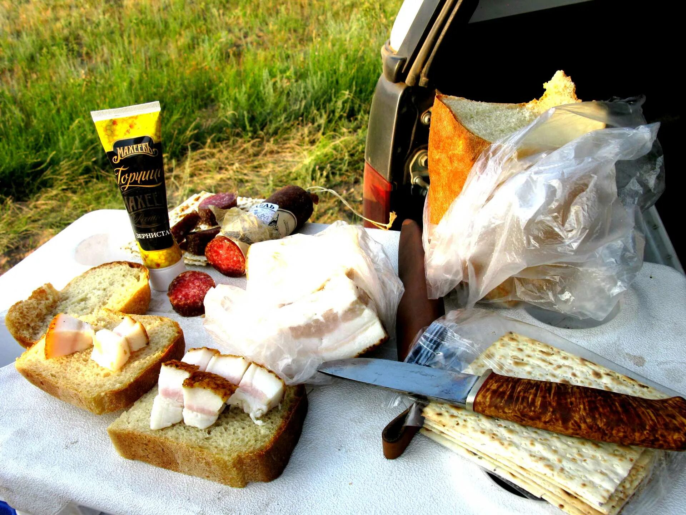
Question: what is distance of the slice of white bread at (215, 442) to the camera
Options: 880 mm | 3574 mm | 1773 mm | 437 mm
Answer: 437 mm

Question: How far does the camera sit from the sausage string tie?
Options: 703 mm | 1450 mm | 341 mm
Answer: 703 mm

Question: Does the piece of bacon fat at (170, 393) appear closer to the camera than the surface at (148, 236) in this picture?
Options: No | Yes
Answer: Yes

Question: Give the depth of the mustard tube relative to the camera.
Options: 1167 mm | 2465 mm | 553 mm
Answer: 553 mm

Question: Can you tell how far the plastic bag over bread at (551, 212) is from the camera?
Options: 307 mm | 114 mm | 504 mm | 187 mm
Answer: 504 mm

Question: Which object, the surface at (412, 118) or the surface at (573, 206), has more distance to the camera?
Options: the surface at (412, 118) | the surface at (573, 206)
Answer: the surface at (412, 118)

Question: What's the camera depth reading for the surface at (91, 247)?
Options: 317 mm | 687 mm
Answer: 687 mm

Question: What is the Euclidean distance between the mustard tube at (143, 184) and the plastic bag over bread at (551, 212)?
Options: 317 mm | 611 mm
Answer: 317 mm

